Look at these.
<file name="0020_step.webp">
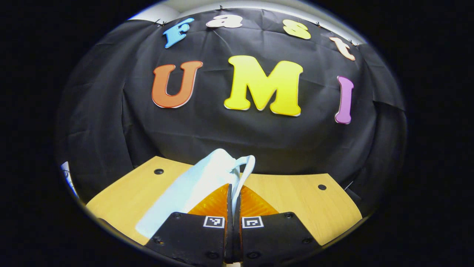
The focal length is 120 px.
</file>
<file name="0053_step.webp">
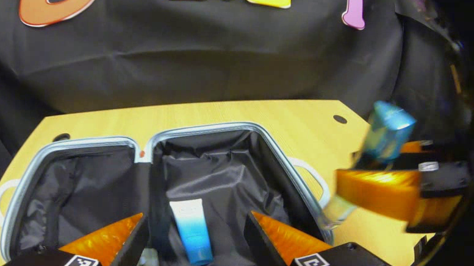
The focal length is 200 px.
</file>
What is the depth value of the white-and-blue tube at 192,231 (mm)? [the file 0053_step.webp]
Depth: 220 mm.
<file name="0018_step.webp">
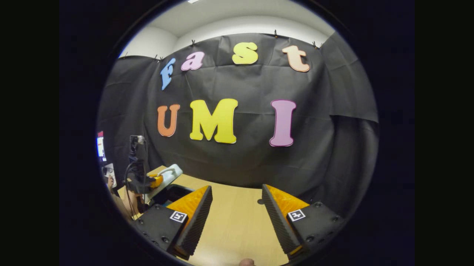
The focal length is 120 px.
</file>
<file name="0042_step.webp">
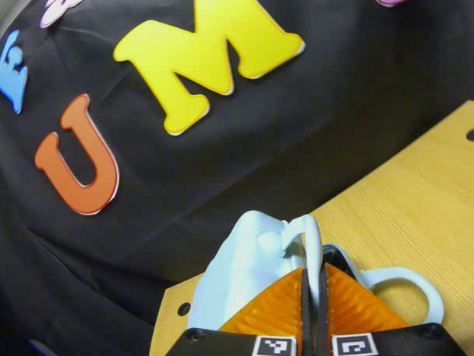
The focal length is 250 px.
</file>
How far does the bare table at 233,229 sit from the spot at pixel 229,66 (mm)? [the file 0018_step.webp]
About 1179 mm, straight-line.
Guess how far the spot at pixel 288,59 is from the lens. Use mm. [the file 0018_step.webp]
Around 618 mm.
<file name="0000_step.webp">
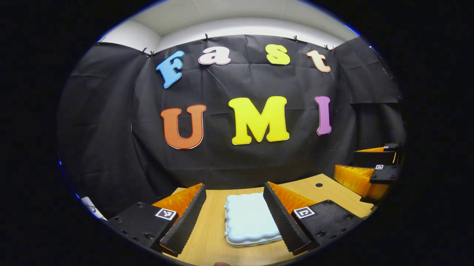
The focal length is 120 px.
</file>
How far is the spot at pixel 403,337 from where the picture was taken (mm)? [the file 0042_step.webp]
It's about 50 mm away.
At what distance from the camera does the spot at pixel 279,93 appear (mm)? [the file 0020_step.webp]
It's 450 mm away.
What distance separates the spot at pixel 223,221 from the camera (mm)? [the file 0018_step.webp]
Roughly 540 mm.
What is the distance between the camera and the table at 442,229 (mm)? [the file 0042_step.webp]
Approximately 267 mm.
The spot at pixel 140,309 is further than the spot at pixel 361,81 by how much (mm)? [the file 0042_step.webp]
The gap is 293 mm.
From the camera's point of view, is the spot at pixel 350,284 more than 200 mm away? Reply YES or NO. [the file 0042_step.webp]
NO
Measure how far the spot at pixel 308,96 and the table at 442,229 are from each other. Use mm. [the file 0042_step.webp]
approx 361 mm
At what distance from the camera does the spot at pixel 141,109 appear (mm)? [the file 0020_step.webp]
Maybe 506 mm.
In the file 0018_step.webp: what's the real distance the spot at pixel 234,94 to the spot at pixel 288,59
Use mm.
Roughly 523 mm.
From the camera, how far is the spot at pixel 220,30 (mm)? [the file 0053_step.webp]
The camera is 422 mm from the spot at pixel 220,30.
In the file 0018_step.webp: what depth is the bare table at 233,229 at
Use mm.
The bare table at 233,229 sits about 483 mm away.
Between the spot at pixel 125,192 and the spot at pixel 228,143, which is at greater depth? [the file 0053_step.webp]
The spot at pixel 228,143 is further.
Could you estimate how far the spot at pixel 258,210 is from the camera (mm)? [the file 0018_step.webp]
Looks like 639 mm.
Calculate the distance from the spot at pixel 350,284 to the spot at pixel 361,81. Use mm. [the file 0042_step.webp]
Estimated: 456 mm.
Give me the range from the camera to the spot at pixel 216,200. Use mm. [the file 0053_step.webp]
Approximately 280 mm.
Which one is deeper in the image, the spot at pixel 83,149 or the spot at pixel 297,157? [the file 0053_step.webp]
My answer is the spot at pixel 297,157.
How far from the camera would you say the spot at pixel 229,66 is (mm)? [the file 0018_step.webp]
I'd say 722 mm.
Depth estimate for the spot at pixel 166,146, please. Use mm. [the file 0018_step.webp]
The depth is 1052 mm.
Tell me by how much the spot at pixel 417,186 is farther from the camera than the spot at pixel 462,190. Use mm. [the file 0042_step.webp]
Looks like 92 mm.
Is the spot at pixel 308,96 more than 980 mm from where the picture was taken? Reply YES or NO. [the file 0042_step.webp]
NO
